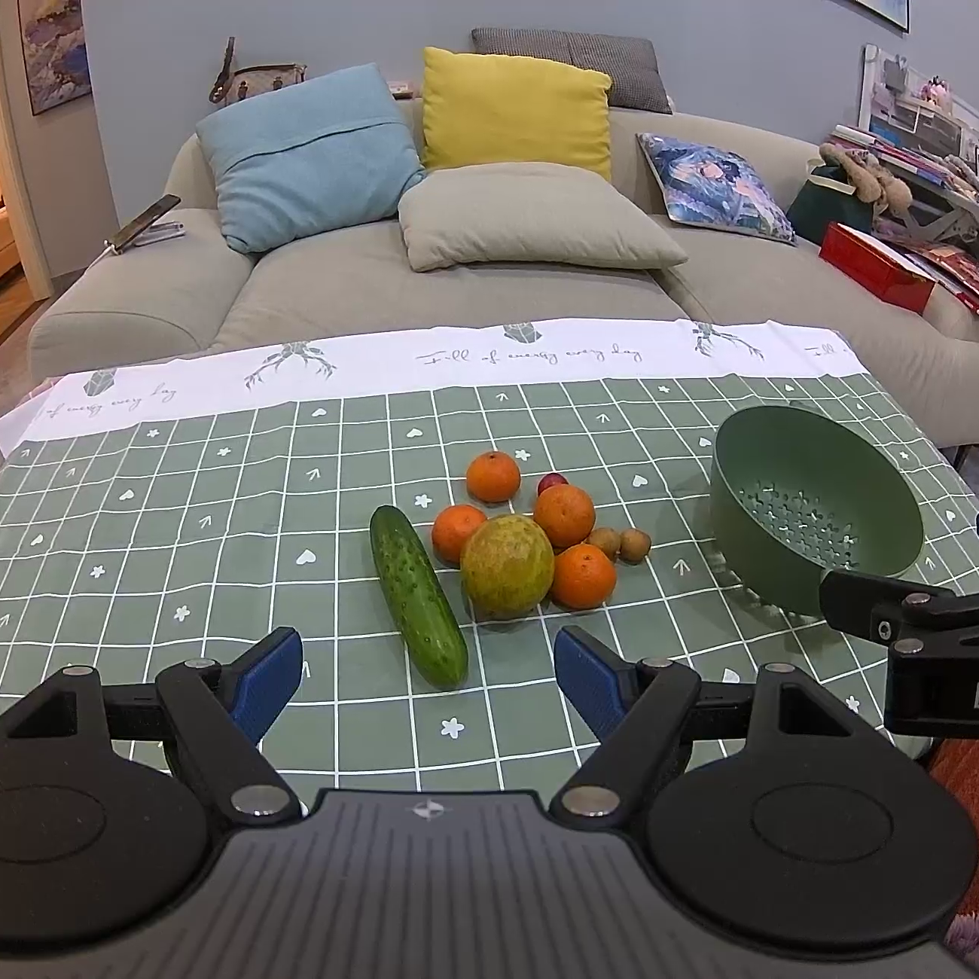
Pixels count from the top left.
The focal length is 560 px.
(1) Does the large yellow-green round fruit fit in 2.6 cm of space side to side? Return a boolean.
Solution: False
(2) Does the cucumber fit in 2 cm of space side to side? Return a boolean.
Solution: False
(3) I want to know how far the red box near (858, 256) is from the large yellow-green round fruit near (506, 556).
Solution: Straight-line distance, the red box near (858, 256) to the large yellow-green round fruit near (506, 556): 116.3 cm.
